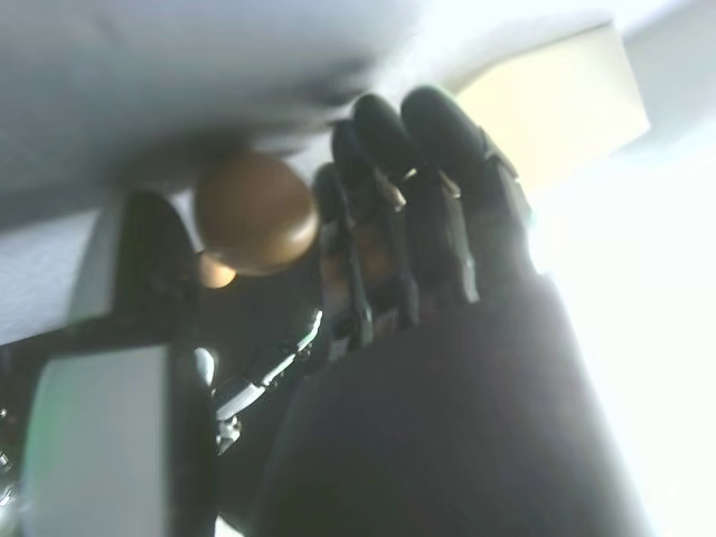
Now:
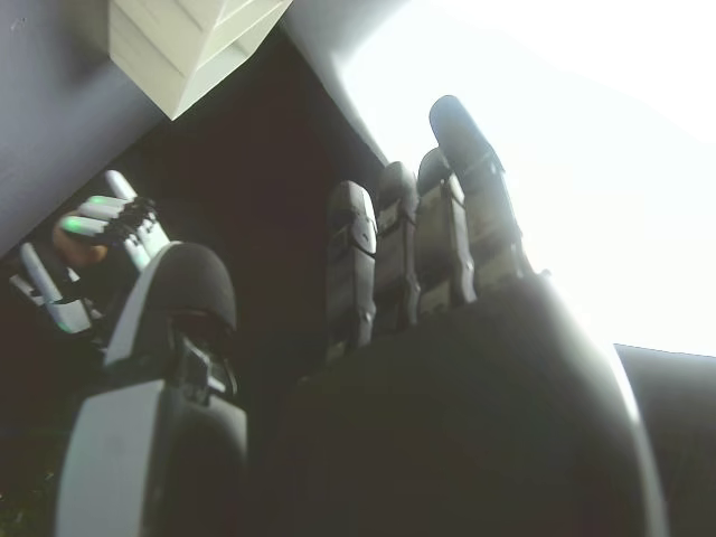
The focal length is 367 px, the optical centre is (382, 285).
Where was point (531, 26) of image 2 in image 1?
[673, 228]
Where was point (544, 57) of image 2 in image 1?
[682, 256]
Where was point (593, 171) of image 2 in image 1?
out of view
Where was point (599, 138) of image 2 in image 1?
out of view
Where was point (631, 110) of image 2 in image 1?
out of view
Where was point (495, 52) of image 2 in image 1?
[632, 240]
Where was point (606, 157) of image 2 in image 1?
out of view
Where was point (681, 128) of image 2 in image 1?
out of view
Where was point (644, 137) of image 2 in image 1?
out of view
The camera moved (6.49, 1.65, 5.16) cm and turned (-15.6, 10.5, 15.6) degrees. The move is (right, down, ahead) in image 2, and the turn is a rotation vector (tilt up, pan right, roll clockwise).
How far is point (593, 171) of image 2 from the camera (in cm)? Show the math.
Same point in image 1: out of view, so can't triangulate
Estimated depth ≈ 50.4 cm
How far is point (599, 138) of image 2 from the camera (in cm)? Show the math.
Same point in image 1: out of view, so can't triangulate
Estimated depth ≈ 47.7 cm
